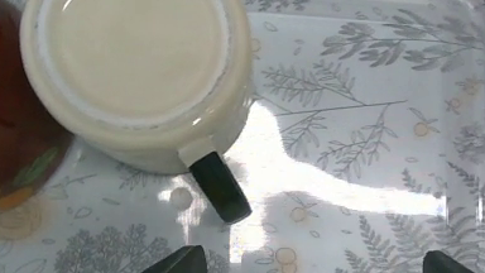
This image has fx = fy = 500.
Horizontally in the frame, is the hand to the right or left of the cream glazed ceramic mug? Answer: right
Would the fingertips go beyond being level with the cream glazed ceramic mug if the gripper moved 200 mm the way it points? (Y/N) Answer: Y
